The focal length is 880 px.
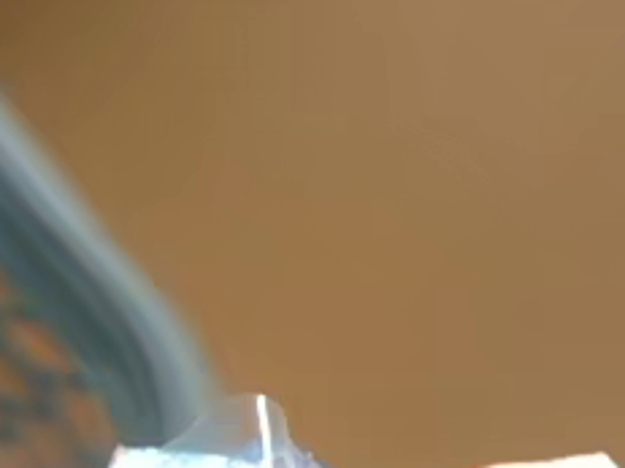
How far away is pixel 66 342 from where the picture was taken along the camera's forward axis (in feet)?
1.152

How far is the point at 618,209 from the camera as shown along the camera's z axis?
23.26 inches

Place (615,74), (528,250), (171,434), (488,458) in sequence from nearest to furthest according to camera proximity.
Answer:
(171,434)
(615,74)
(528,250)
(488,458)

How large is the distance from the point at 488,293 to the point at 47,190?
0.385 meters

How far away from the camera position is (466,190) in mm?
627

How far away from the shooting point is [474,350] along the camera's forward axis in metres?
0.656

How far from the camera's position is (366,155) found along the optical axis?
2.128 ft

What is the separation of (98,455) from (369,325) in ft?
1.186

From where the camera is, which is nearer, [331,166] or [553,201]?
[553,201]

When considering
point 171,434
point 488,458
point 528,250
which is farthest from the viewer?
point 488,458

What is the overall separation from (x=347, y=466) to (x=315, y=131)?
27.8 cm

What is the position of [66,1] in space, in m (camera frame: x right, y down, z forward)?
(-0.191, -0.182, 0.706)

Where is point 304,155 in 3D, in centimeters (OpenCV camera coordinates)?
(-0.5, -5.9, 66.7)

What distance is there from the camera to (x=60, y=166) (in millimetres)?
752

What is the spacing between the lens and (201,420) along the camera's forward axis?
327 mm

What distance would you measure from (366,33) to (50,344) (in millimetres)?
359

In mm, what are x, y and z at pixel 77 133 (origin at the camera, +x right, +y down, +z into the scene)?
(-191, -81, 734)

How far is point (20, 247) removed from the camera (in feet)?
1.128

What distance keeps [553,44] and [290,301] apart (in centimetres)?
28.2

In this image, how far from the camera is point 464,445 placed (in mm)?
680

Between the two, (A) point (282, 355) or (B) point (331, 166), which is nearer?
(B) point (331, 166)

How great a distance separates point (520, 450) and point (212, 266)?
0.285 metres

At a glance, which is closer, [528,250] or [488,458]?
[528,250]
